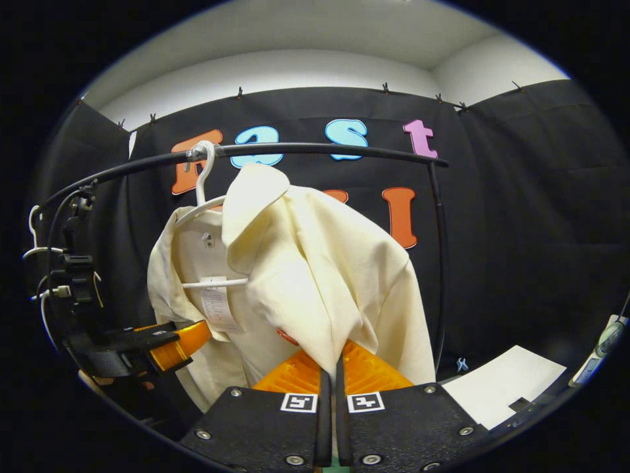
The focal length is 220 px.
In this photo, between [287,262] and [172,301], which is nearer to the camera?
[287,262]

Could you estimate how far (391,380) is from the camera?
7.3 centimetres

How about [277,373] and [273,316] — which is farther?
[273,316]

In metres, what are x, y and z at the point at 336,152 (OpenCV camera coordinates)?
(0.032, -0.145, 0.292)

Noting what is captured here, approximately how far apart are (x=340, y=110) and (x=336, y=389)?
1125 millimetres

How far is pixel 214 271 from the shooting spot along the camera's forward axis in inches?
8.92

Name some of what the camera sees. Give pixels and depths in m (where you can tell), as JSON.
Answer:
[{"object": "white sheet", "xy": [501, 387]}, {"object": "jacket", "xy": [314, 275], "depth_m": 0.141}, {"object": "curved rail", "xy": [301, 150], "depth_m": 0.272}]

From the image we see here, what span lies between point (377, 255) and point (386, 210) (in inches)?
30.85

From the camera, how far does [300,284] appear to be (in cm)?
13.5

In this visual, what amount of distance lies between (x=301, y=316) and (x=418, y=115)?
125.2 cm

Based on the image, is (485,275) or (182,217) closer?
(182,217)

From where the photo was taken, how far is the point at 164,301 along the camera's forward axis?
0.217m

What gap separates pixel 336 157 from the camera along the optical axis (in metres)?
0.854

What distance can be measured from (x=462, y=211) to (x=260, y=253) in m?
1.097

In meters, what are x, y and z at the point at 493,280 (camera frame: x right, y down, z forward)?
(1.019, 0.284, 0.852)

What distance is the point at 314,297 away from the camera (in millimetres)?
128

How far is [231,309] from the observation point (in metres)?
0.217

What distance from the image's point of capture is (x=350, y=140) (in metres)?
0.854
